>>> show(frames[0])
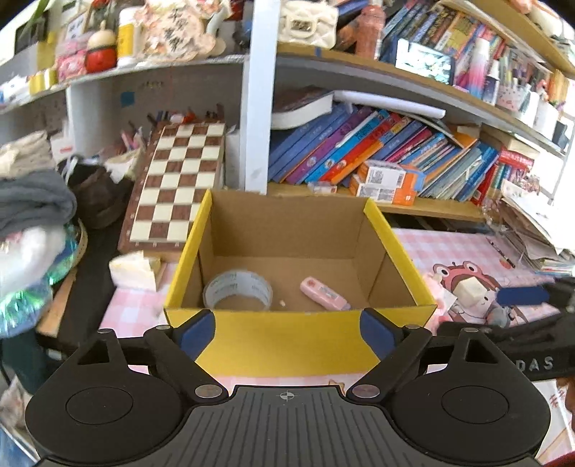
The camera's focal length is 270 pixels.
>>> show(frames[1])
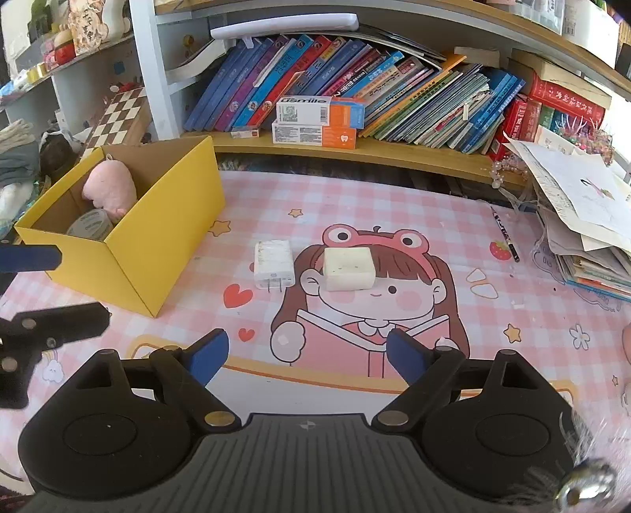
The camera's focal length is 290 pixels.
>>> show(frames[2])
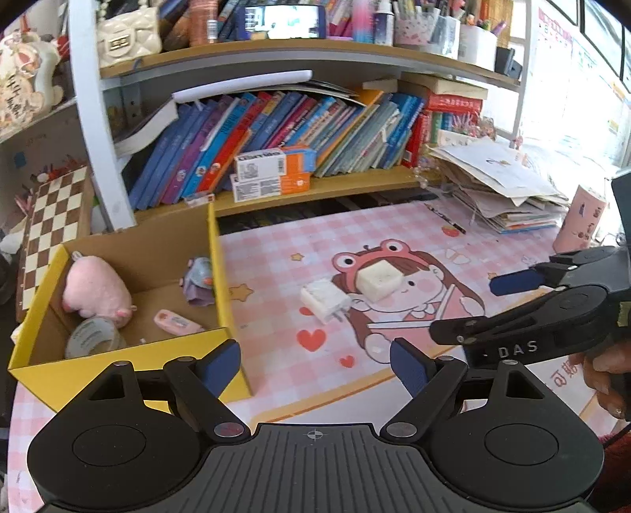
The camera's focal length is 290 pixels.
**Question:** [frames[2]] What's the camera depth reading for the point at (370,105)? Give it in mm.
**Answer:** Roughly 523 millimetres.

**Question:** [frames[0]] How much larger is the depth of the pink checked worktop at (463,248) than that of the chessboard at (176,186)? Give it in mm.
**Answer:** Roughly 123 millimetres.

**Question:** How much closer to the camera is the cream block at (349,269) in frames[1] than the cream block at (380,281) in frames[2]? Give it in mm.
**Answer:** 73 millimetres.

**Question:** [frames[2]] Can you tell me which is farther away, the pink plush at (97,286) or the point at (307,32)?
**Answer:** The point at (307,32).

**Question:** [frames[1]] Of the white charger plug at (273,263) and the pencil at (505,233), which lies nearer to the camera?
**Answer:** The white charger plug.

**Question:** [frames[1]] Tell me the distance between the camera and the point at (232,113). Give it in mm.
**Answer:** Roughly 519 millimetres.

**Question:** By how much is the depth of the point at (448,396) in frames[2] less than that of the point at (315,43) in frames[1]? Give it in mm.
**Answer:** 329 millimetres.

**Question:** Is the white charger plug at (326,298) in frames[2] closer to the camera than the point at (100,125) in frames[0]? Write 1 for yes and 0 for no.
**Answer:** 1

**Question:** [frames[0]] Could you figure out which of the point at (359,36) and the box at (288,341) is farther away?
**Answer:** The point at (359,36).

